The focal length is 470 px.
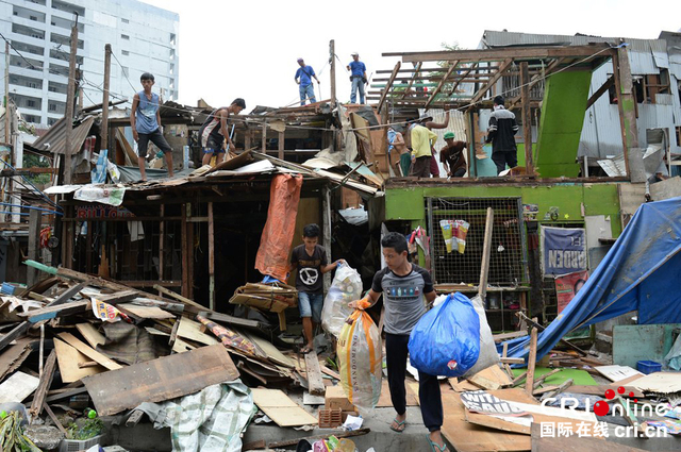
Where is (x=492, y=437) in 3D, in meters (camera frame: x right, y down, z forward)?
(1.45, 2.03, 4.52)

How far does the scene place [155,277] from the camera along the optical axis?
9.80m

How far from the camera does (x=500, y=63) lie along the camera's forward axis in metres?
10.8

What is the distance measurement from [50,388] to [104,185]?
384cm

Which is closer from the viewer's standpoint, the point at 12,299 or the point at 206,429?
the point at 206,429

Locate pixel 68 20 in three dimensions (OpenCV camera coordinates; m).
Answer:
(-33.38, -25.21, 57.94)

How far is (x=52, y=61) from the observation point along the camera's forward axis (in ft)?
183

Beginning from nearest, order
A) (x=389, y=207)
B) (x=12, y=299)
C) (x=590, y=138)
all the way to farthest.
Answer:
(x=12, y=299)
(x=389, y=207)
(x=590, y=138)

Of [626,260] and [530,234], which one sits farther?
[530,234]

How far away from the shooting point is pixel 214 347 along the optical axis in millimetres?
5793

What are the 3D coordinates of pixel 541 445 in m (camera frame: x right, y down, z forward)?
(1.73, 1.89, 4.07)

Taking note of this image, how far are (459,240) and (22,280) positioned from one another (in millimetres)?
17090

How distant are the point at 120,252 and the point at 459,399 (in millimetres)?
7265

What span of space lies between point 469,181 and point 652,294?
11.6 ft

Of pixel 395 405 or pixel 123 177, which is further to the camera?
pixel 123 177

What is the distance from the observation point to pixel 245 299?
296 inches

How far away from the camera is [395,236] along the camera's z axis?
4.35 meters

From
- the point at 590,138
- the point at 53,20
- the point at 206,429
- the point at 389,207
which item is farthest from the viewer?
the point at 53,20

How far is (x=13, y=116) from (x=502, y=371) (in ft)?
67.6

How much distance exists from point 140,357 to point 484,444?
14.1 feet

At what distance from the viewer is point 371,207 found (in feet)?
36.2

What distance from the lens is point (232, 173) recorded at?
7.75m

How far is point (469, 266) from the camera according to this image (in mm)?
9055
